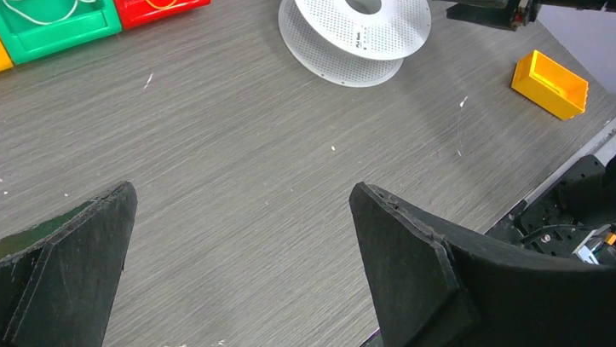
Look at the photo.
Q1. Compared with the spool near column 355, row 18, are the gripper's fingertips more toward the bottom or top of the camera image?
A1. bottom

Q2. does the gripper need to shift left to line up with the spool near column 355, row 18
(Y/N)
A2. N

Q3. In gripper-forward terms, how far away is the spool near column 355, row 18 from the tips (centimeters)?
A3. 34.2

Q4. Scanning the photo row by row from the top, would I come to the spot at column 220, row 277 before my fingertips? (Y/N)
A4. N

